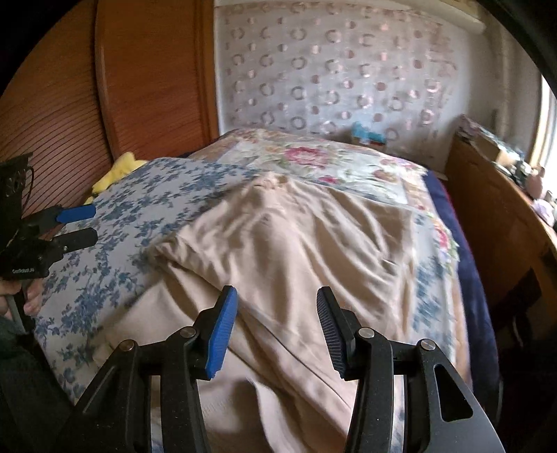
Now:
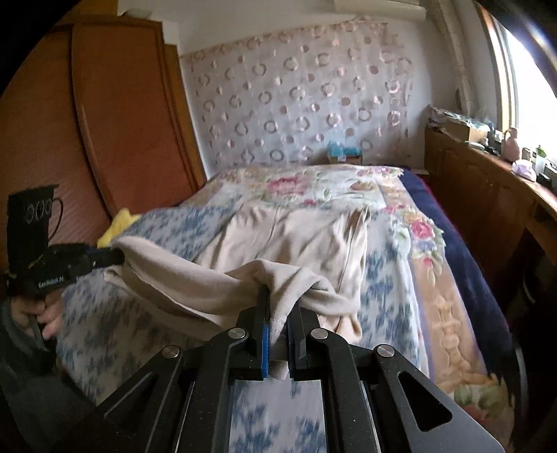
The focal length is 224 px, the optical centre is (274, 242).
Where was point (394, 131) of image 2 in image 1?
[423, 129]
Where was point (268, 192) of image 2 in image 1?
[286, 159]
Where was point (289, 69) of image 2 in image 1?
[330, 41]
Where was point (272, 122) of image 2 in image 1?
[300, 89]
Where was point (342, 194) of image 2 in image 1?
[364, 179]
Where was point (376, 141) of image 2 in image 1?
[403, 133]
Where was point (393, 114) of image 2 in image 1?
[426, 113]
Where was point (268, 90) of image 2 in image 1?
[303, 57]
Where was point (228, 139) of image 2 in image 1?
[251, 96]
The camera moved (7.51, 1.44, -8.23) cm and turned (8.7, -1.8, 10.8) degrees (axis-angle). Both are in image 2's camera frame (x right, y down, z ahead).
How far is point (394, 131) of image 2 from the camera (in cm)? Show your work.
Same point in image 1: (423, 129)
Lens distortion: too large to triangulate
Depth by eye ~ 172.2 cm
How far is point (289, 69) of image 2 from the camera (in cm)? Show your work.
Same point in image 1: (330, 41)
Lens distortion: too large to triangulate
Depth by eye ~ 158.6 cm
